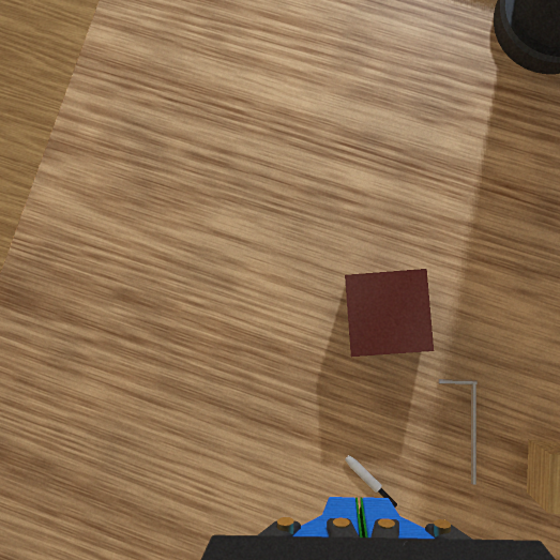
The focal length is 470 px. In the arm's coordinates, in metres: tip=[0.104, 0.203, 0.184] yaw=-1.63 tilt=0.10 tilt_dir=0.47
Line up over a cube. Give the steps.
Cube: pixel (389, 313)
Where the gripper would land: (355, 404)
Error right in the image ≈ 0.022 m
Error up in the image ≈ 0.070 m
Image right, in the arm's axes = (cos(yaw), sin(yaw)) = (cos(-1.63), sin(-1.63)) = (-0.059, -0.998)
Image up, in the arm's axes = (-sin(yaw), cos(yaw)) = (0.998, -0.059)
Move = error right × image right + error up × image up = 0.022 × (-0.059, -0.998) + 0.070 × (0.998, -0.059) = (0.069, -0.026) m
New position = tip + move = (0.104, 0.203) + (0.069, -0.026) = (0.173, 0.177) m
Length of the move = √(0.069² + (-0.026)²) = 0.074 m
Lined up before moving (within 0.02 m)? 0.074 ≥ 0.02, so no
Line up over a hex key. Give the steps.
Hex key: pixel (473, 420)
Where the gripper would land: (355, 404)
Error right in the image ≈ 0.090 m
Error up in the image ≈ -0.009 m
Image right, in the arm's axes = (cos(yaw), sin(yaw)) = (cos(-1.63), sin(-1.63)) = (-0.059, -0.998)
Image up, in the arm's axes = (-sin(yaw), cos(yaw)) = (0.998, -0.059)
Move = error right × image right + error up × image up = 0.090 × (-0.059, -0.998) + (-0.009) × (0.998, -0.059) = (-0.014, -0.089) m
New position = tip + move = (0.104, 0.203) + (-0.014, -0.089) = (0.090, 0.114) m
Length of the move = √((-0.014)² + (-0.089)²) = 0.090 m
Lined up before moving (within 0.02 m)? 0.090 ≥ 0.02, so no
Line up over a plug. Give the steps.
Plug: pixel (367, 478)
Where the gripper would land: (355, 404)
Error right in the image ≈ 0.010 m
Error up in the image ≈ -0.052 m
Image right, in the arm's axes = (cos(yaw), sin(yaw)) = (cos(-1.63), sin(-1.63)) = (-0.059, -0.998)
Image up, in the arm's axes = (-sin(yaw), cos(yaw)) = (0.998, -0.059)
Move = error right × image right + error up × image up = 0.010 × (-0.059, -0.998) + (-0.052) × (0.998, -0.059) = (-0.052, -0.007) m
New position = tip + move = (0.104, 0.203) + (-0.052, -0.007) = (0.052, 0.196) m
Length of the move = √((-0.052)² + (-0.007)²) = 0.052 m
Lined up before moving (within 0.02 m)? 0.052 ≥ 0.02, so no
